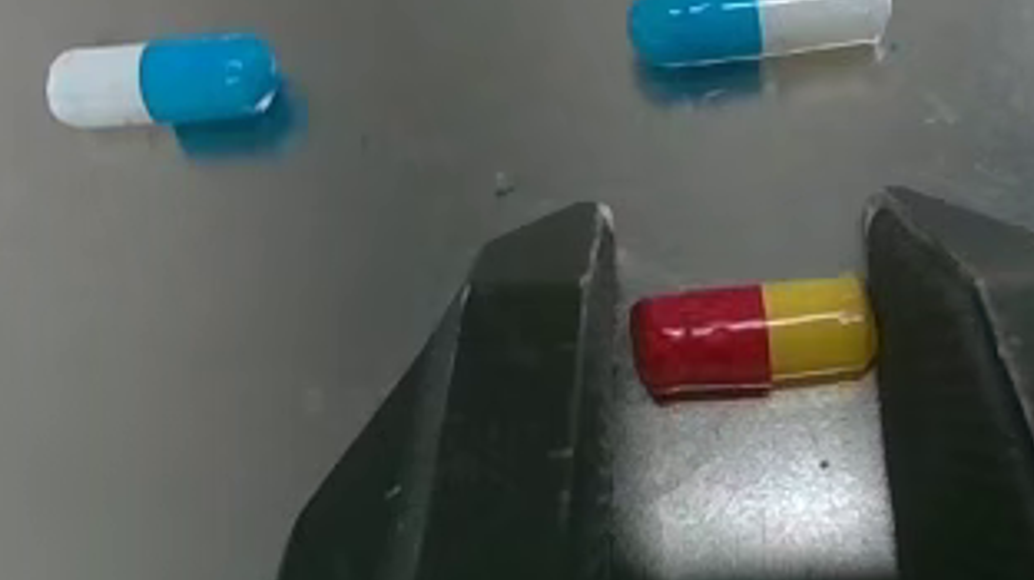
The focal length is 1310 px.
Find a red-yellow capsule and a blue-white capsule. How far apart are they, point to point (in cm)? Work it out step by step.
Red-yellow capsule: pixel (793, 333), depth ≈ 9.7 cm
Blue-white capsule: pixel (180, 77), depth ≈ 11.0 cm
Difference across the image ≈ 5.4 cm
Depth difference = 11.0 - 9.7 = 1.3 cm
Total distance = √(difference across the image² + depth difference²) = √(5.4² + 1.3²) = 5.6 cm
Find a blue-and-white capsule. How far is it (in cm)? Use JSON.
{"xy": [734, 18], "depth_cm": 10.9}
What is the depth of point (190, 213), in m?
0.109
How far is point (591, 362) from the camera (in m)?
0.078
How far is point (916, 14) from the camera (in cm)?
11.1
